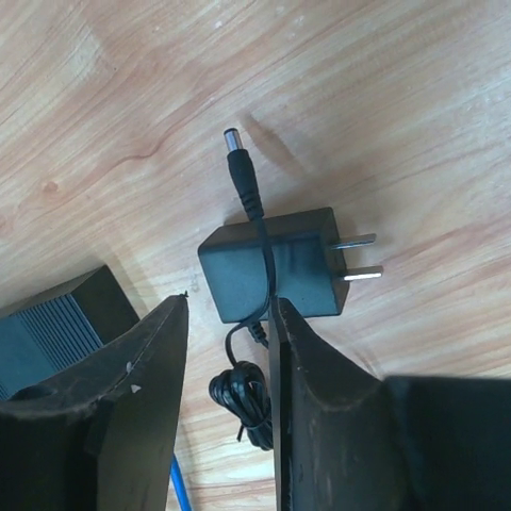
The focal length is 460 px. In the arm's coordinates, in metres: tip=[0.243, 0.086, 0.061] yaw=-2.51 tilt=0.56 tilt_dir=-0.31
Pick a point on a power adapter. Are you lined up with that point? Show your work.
Power adapter: pixel (273, 279)
Spot straight below the gripper: (244, 279)
Offset right in the picture ≈ 0.011 m
Offset up in the picture ≈ 0.003 m
Picture right, in the arm's axes = (cos(yaw), sin(yaw)) = (cos(-2.51), sin(-2.51)) = (-0.807, -0.590)
Picture up, in the arm's axes = (-sin(yaw), cos(yaw)) = (0.590, -0.807)
Move = offset right × picture right + offset up × picture up = 0.011 × (-0.807, -0.590) + 0.003 × (0.590, -0.807) = (-0.007, -0.009) m
Target = tip + move = (0.243, 0.086) + (-0.007, -0.009) = (0.236, 0.077) m
Length of the move = √((-0.007)² + (-0.009)²) = 0.011 m
Lined up (within 0.02 m)? 0.011 < 0.02, so yes
